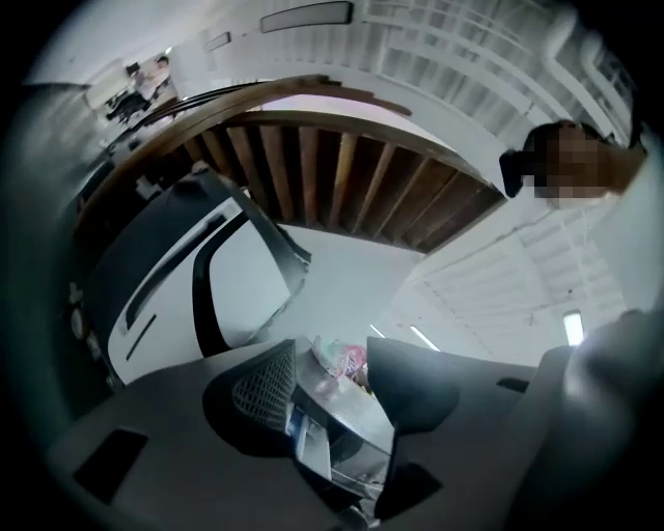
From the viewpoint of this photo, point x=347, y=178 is 136 cm away.
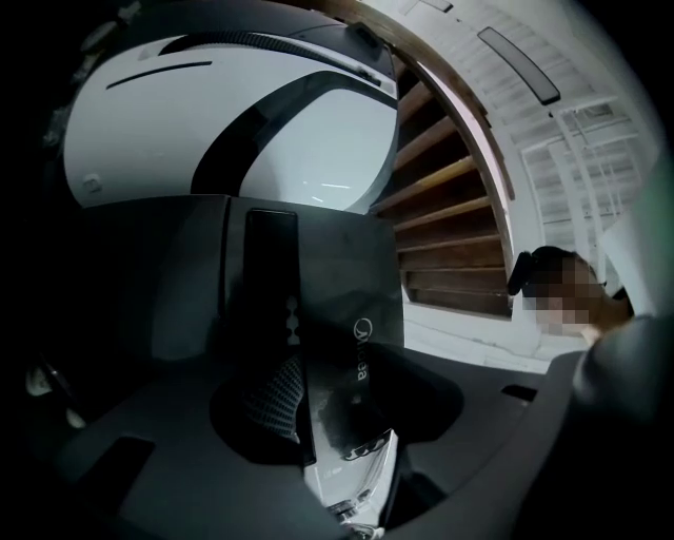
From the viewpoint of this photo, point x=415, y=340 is 223 cm away.
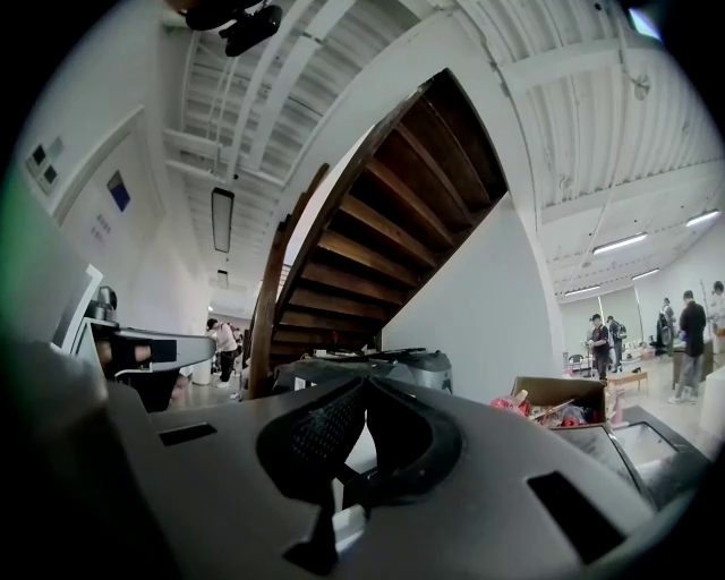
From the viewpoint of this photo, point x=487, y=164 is 120 cm away.
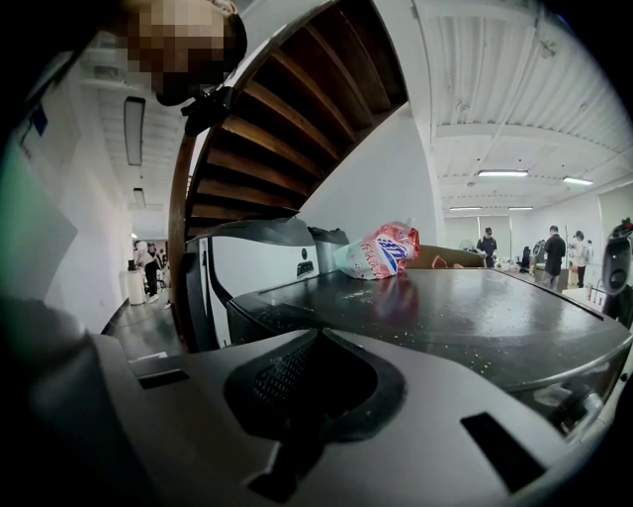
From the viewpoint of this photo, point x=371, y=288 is 31 cm away.
